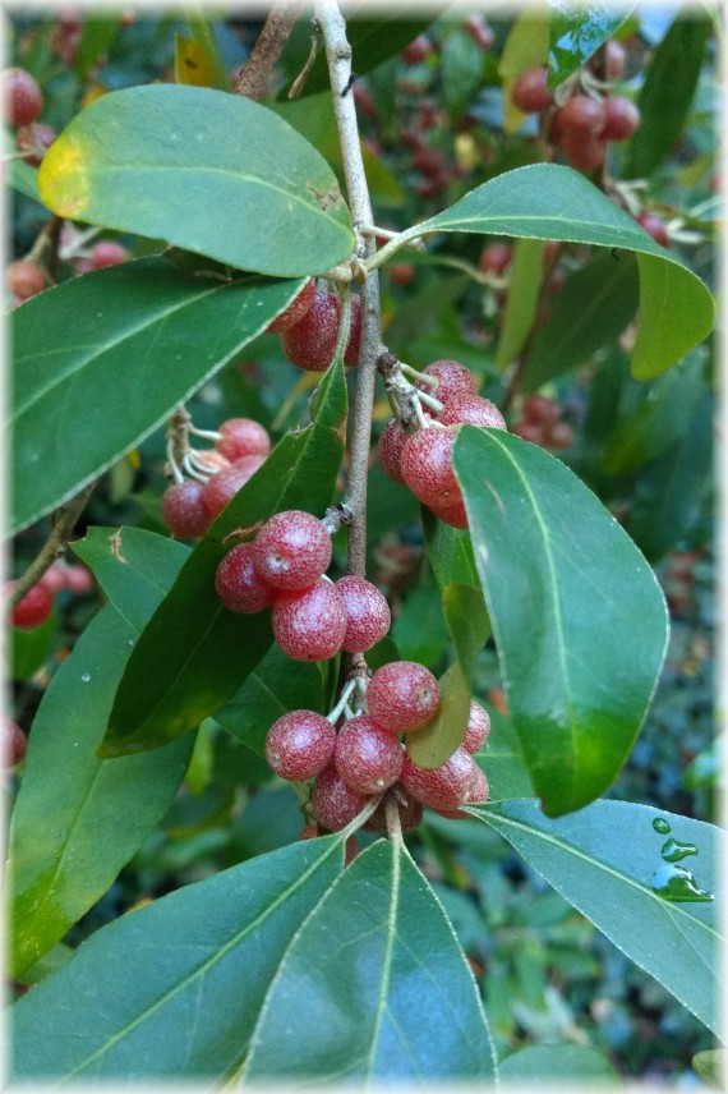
Is the oval green leaf near (561,614) more than 10cm from where the picture was taken? True or false? true
Distance between the green leaf near (194,614) and the surface at (189,510) please 5.2cm
Along the viewing direction, how far away is the green leaf near (194,614)? 18.1cm
Estimate how far from the lens the ripe red fruit near (310,623) is. 16.9cm
What's the camera's distance to the cluster of red berries near (378,753)? 17.0cm
From the camera, how far is the surface at (189,510)? 23.1cm
Is the surface at (634,607) more distant from the camera than 20cm? True or false? false
